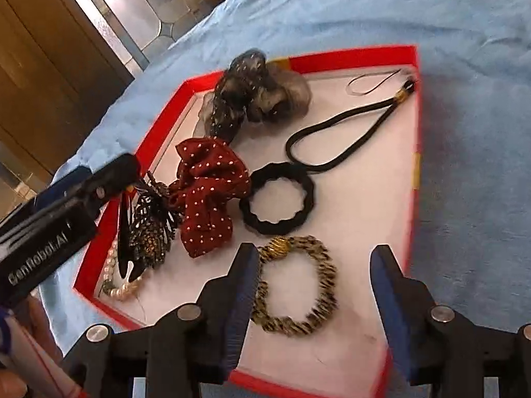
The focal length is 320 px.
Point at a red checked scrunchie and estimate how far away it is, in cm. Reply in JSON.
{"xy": [214, 175], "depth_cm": 19.4}
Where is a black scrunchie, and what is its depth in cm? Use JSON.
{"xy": [274, 171], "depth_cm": 23.2}
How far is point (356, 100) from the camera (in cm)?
25.9
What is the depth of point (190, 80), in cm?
34.3
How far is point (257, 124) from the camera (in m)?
0.28
